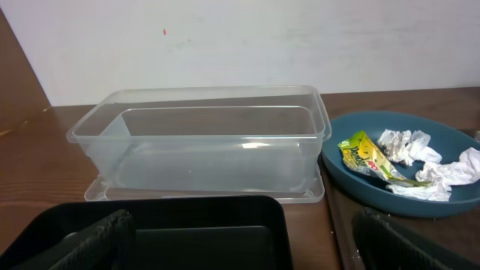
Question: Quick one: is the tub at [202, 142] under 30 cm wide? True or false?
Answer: true

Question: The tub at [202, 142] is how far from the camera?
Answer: 27.2 cm

